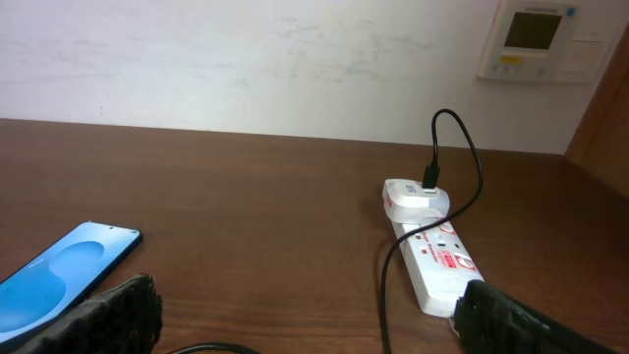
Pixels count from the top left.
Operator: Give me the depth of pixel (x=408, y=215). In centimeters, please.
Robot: ~35.9 centimeters
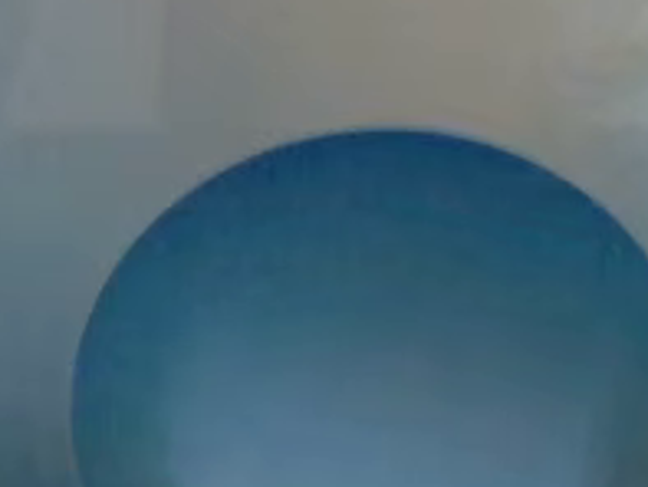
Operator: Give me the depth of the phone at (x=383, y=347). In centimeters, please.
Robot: ~7.6 centimeters
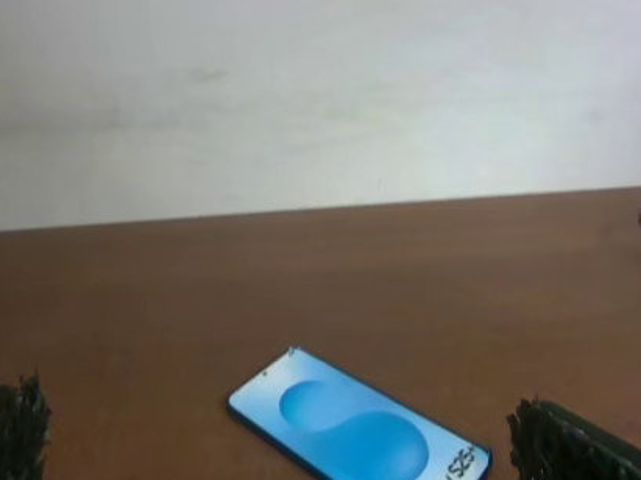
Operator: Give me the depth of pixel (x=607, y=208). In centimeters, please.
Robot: ~62.1 centimeters
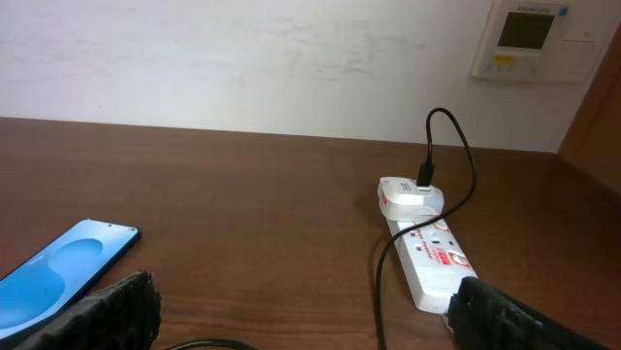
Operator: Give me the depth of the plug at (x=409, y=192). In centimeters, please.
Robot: ~36.0 centimeters
